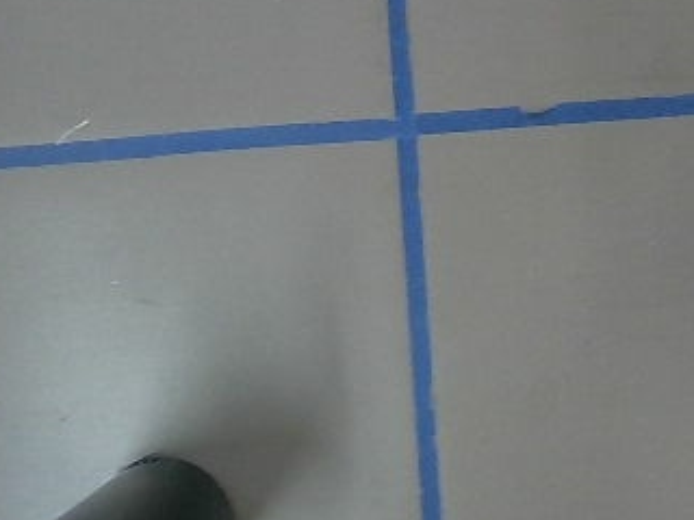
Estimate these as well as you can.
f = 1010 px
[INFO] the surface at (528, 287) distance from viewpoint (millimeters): 479
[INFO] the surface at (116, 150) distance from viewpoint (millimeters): 481
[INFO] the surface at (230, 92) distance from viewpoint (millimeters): 480
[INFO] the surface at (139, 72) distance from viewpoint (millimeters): 480
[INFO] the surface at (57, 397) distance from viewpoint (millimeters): 483
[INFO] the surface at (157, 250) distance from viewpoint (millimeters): 482
